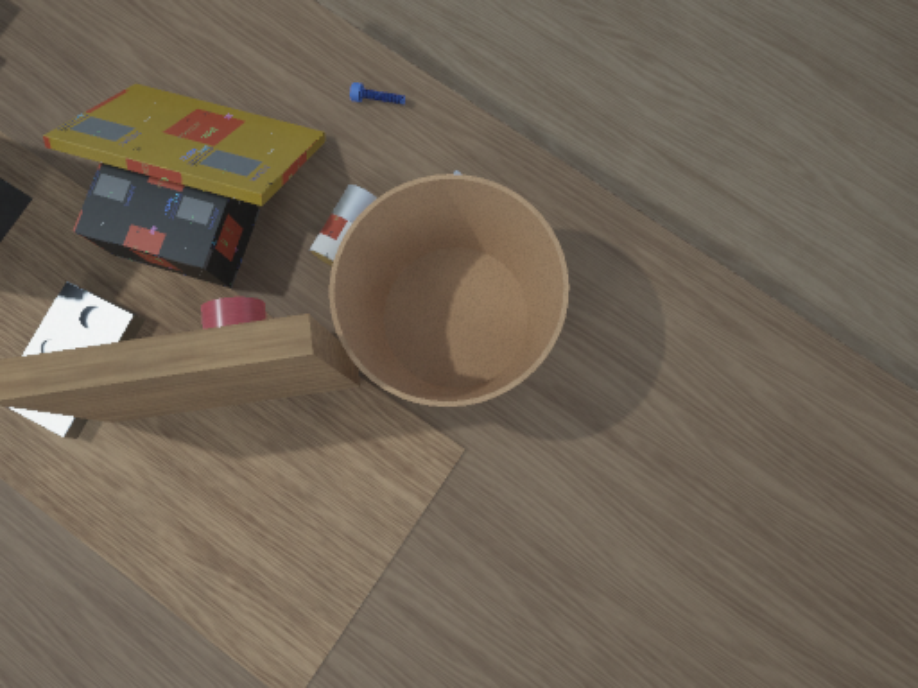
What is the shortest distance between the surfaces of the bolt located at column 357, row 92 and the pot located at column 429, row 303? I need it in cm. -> 12.0
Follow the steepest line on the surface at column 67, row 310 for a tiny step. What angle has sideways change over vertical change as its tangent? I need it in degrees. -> 90
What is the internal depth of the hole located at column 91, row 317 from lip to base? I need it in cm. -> 0.6
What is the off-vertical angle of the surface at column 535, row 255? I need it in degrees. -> 13
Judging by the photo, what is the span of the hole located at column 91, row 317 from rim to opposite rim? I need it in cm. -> 1.9
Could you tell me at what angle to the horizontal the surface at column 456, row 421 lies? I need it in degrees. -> 0
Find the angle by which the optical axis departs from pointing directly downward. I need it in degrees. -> 11
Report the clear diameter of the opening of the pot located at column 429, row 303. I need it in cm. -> 15.3
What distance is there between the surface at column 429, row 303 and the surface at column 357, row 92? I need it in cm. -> 18.7
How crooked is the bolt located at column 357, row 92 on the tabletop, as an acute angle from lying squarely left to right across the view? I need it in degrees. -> 12
